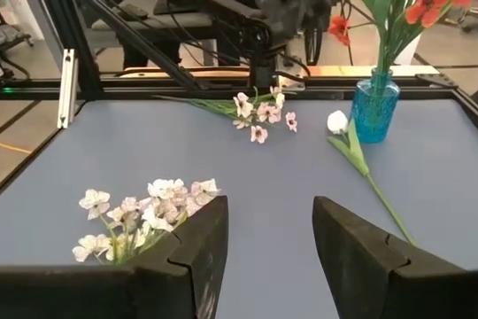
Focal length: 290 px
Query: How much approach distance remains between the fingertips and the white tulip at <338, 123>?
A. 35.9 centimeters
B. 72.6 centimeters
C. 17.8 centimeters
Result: A.
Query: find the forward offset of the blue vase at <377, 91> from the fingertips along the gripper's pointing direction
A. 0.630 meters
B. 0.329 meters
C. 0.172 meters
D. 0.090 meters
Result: B.
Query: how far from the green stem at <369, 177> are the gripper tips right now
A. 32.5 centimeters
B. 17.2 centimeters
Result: A.
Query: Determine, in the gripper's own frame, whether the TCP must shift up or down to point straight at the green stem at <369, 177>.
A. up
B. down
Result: B.
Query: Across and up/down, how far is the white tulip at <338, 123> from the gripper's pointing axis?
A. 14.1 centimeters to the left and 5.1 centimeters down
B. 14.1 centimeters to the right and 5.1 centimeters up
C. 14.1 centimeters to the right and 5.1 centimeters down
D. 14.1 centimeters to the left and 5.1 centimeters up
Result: C.
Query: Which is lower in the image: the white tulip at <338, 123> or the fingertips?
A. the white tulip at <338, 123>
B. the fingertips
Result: B.
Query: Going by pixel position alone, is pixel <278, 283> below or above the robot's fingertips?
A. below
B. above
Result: A.
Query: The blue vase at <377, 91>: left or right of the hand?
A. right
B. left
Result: A.
